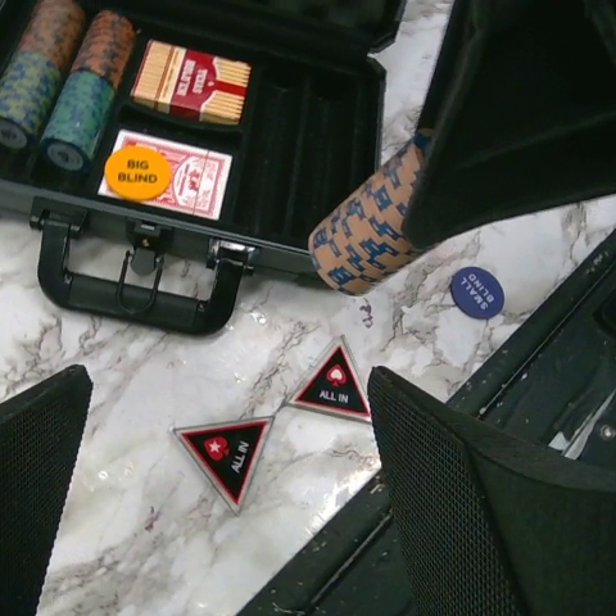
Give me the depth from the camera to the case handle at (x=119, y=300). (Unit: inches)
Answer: 13.4 inches
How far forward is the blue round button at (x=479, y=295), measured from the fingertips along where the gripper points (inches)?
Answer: 7.9 inches
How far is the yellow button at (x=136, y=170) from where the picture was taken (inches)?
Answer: 14.8 inches
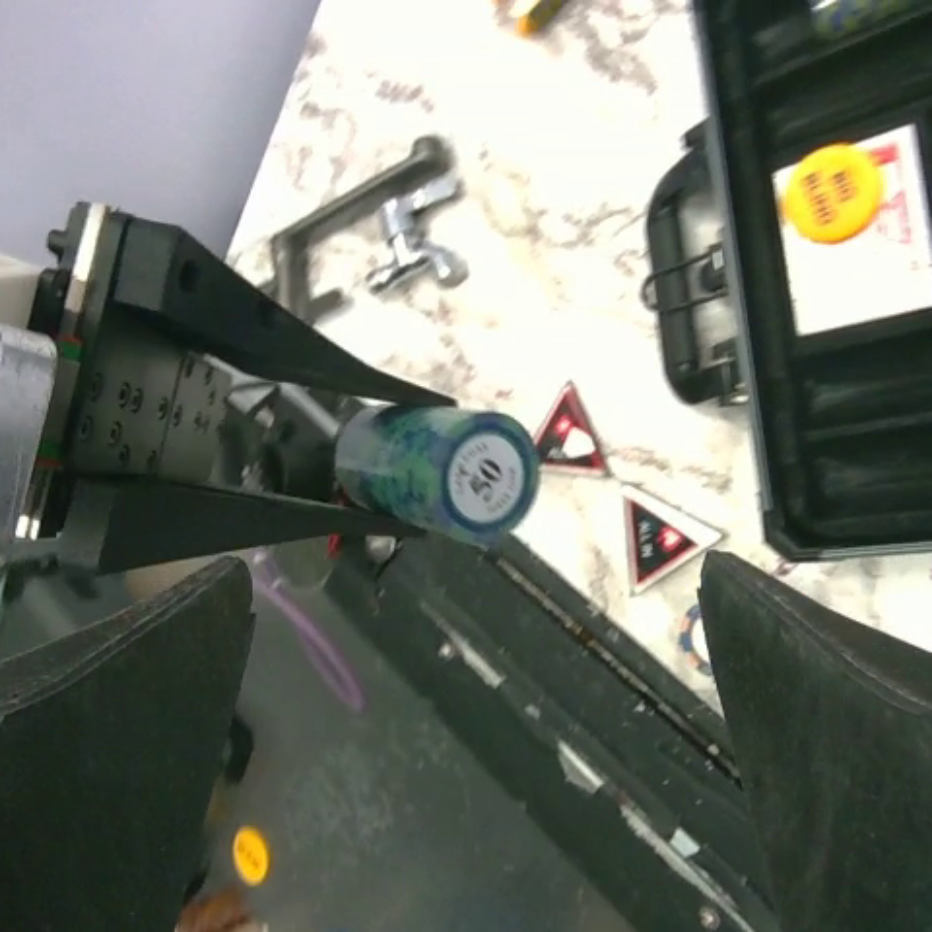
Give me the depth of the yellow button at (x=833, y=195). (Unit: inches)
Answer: 15.1 inches
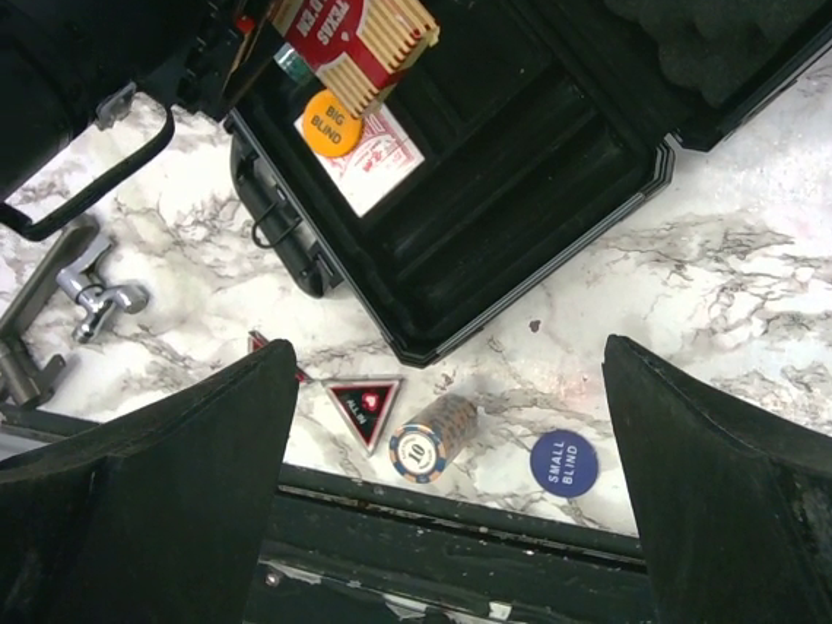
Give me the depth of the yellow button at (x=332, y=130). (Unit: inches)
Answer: 16.2 inches
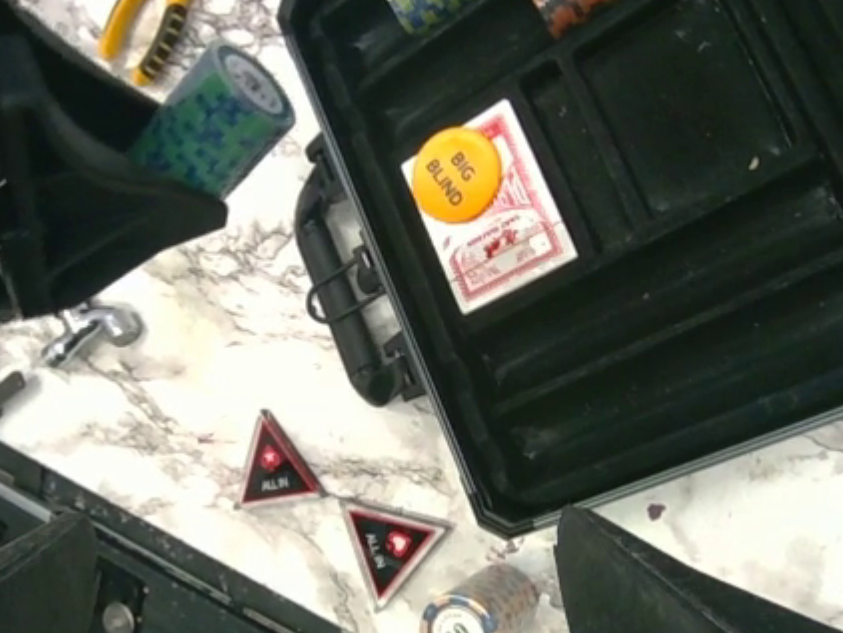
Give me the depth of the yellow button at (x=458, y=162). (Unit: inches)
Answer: 15.9 inches
